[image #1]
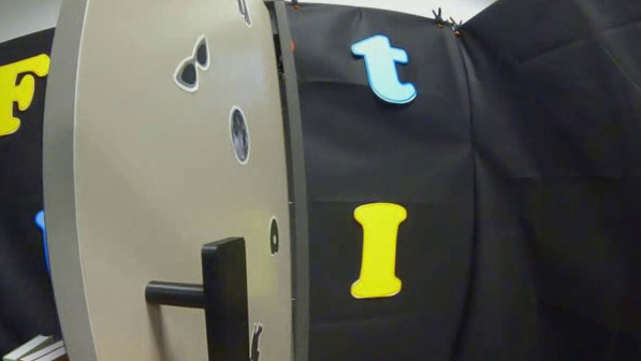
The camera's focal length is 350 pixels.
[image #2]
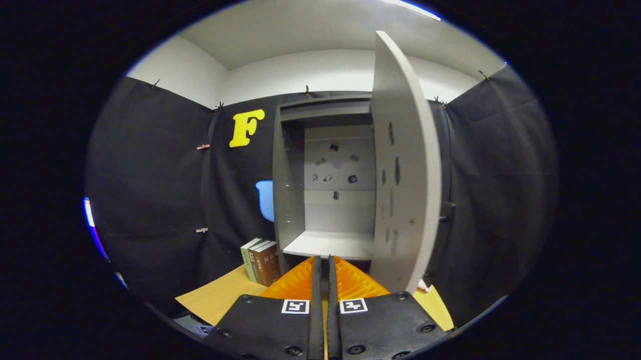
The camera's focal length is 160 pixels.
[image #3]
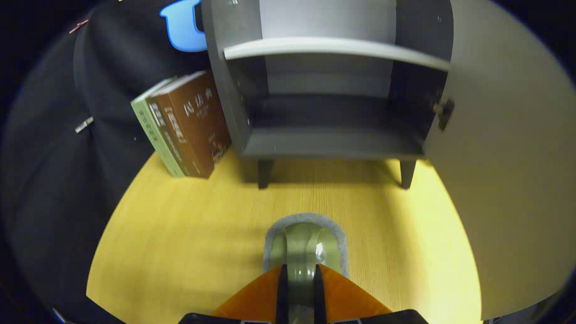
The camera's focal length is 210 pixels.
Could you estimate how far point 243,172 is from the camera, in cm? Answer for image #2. Around 68.0 cm
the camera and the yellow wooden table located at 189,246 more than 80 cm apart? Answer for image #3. No
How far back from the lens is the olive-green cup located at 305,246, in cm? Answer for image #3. Around 13.6 cm
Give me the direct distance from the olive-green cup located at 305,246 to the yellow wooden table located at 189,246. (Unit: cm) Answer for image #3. Around 29.9 cm
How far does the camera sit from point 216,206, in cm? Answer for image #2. Around 69.6 cm
